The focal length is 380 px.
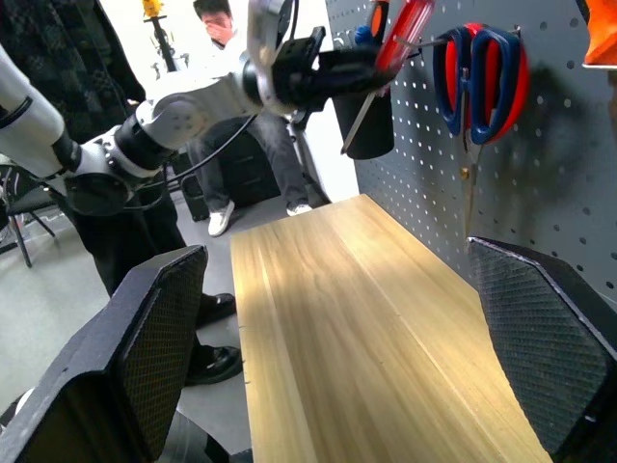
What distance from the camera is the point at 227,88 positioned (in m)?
0.362

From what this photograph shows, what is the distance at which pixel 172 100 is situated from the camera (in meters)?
0.365

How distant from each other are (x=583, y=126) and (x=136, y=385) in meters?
0.305

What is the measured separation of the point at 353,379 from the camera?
0.380m

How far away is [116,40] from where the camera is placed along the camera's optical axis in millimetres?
945

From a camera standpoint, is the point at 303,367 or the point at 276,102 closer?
the point at 276,102

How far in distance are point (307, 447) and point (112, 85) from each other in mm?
909

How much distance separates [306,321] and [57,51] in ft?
2.707

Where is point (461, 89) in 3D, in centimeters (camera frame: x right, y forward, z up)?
(12.6, 30.3, 11.2)

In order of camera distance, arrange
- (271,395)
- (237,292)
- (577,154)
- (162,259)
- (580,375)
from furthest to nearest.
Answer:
(237,292) → (271,395) → (577,154) → (162,259) → (580,375)

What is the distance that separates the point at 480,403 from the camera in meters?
0.325

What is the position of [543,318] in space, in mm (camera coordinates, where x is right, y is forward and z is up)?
(46, 72, -17)

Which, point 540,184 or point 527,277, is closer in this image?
point 527,277

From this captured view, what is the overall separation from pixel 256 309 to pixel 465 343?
0.877ft

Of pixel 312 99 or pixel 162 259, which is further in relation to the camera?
pixel 312 99

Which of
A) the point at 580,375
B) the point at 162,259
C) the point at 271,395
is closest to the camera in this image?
the point at 580,375

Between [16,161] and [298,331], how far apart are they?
13.70 inches

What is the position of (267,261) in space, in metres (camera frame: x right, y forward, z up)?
(-0.060, 0.635, -0.054)

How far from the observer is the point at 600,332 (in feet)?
0.198

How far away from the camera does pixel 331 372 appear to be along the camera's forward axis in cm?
39.6

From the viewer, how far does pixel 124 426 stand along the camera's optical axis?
0.205 ft

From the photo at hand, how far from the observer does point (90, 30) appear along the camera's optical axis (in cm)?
87.9

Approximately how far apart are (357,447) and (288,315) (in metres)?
0.202
